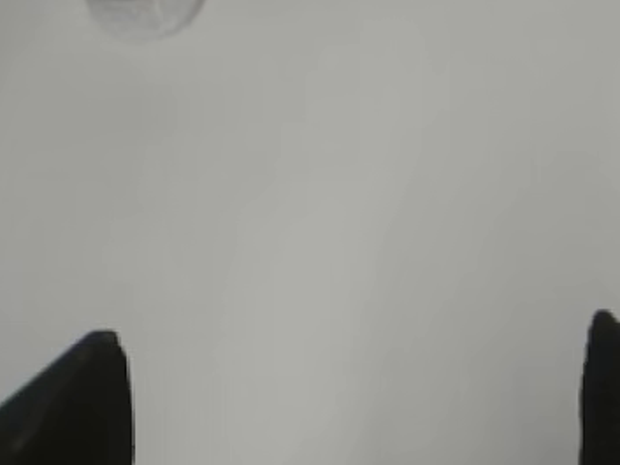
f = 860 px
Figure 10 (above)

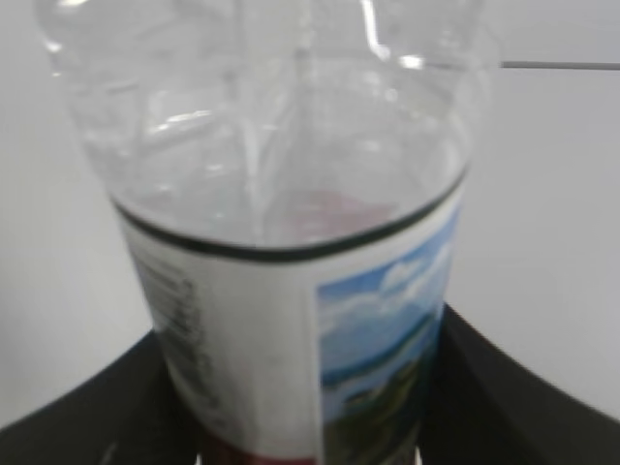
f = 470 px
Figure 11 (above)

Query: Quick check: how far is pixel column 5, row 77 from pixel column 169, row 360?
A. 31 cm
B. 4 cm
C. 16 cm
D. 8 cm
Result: C
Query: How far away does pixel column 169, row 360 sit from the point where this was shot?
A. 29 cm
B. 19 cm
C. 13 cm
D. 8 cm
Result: D
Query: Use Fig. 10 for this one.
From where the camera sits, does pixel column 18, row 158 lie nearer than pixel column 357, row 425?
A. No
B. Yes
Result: A
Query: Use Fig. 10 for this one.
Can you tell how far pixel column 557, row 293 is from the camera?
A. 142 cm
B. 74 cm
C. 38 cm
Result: C
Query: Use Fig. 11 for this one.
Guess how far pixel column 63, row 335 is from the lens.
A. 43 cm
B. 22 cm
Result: B
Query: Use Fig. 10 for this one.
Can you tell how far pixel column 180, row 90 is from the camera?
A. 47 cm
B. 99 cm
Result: A
